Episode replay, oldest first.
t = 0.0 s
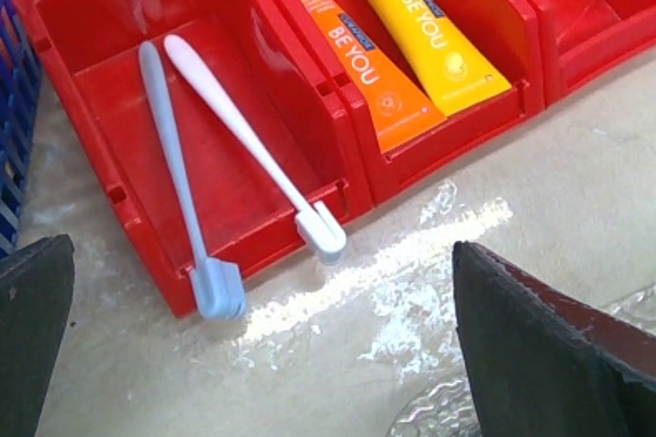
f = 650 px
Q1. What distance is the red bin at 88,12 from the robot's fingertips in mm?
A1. 262 mm

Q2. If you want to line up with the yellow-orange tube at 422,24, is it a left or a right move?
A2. Right

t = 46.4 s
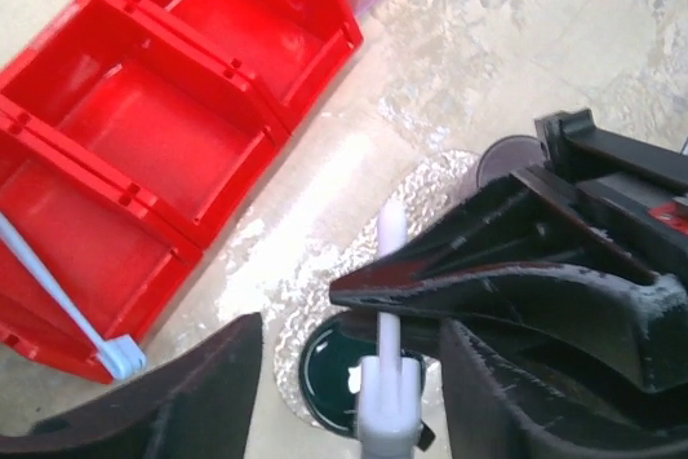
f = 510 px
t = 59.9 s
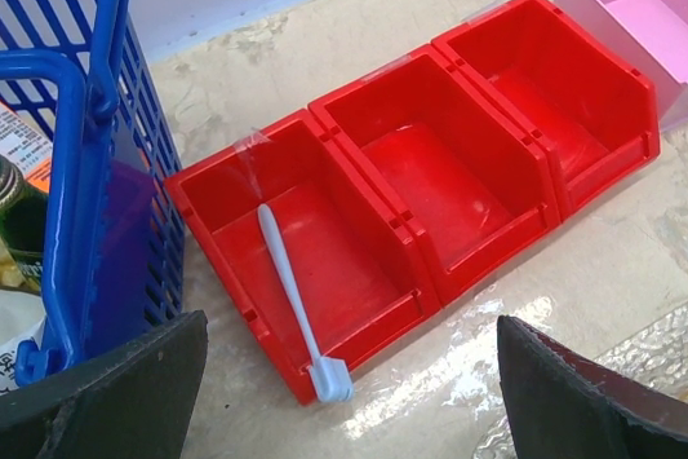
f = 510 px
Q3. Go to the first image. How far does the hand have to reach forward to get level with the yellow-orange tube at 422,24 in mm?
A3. 227 mm

